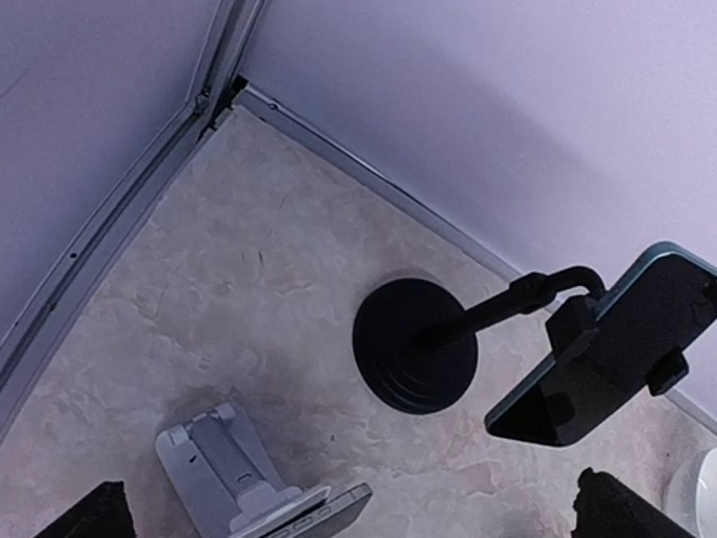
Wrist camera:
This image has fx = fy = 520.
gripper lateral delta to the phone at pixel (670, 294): 15 centimeters right.
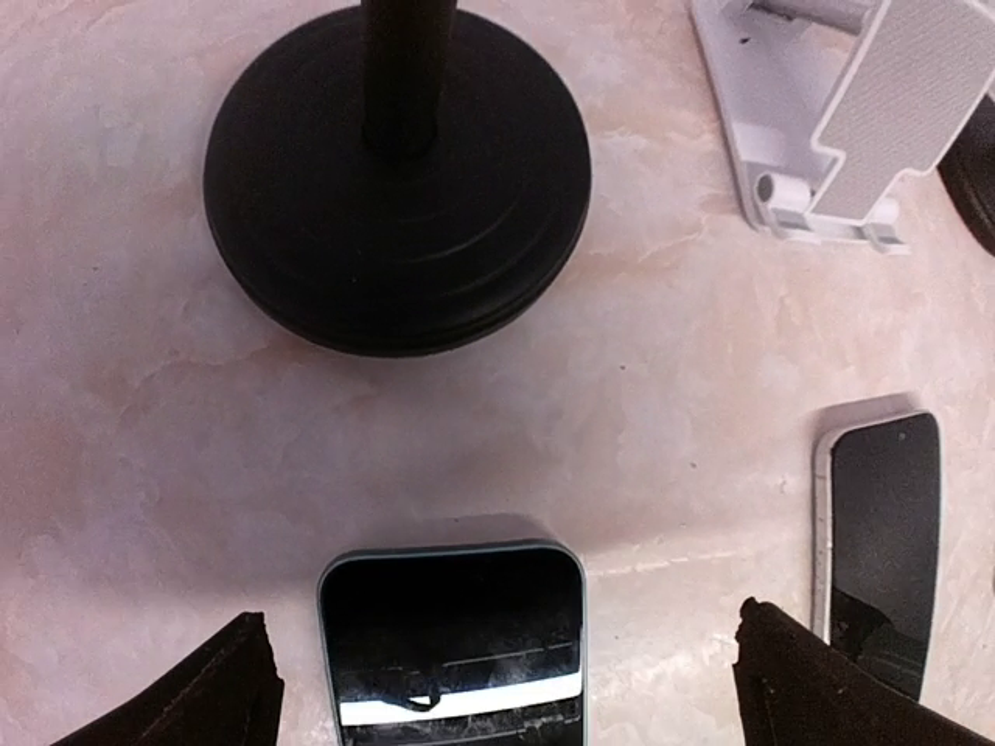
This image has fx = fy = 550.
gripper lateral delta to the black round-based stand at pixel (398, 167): 3 centimeters left.
